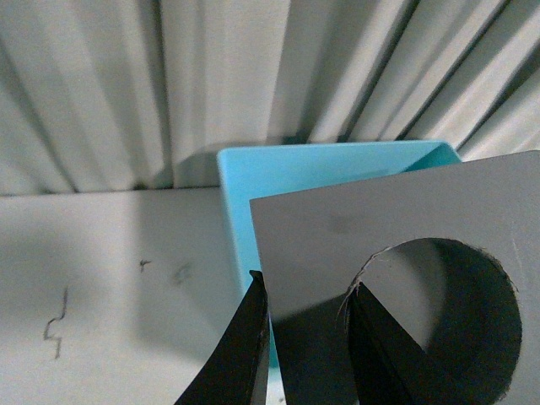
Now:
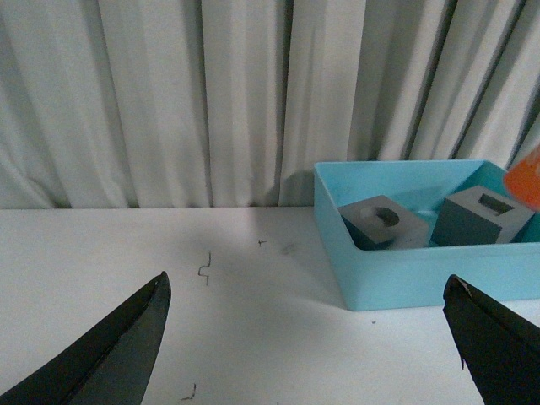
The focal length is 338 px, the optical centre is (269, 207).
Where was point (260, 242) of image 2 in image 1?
[142, 263]
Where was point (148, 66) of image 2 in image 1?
out of view
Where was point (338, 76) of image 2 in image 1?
[256, 24]
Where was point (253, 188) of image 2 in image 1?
[134, 169]
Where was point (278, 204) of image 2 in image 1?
[173, 186]
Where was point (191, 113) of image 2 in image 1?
out of view
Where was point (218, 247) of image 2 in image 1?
[78, 278]
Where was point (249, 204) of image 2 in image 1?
[131, 187]
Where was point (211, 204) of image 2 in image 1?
[72, 189]
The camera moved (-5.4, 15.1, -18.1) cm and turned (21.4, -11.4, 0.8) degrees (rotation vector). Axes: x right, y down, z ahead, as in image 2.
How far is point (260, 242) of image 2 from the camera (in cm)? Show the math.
Match in image 1: (142, 263)
Lens distortion: small
Corrected for the turn = (142, 263) rotated by (-21.4, 11.4, -0.8) degrees = (204, 403)
Disparity in y = 403 - 242 = 161 px
Pixels from centre = 403 - 207 = 196 px
Depth = (focal length * move down - pixels from centre * move ahead) / disparity = (338 * 15.1 - 196 * (-18.1)) / 161 = (5103.8 - (-3547.6)) / 161 = 8651.4 / 161 = 53.7 cm
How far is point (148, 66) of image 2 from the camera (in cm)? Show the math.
Match in image 1: out of view, so can't triangulate
Estimated depth: about 47.0 cm
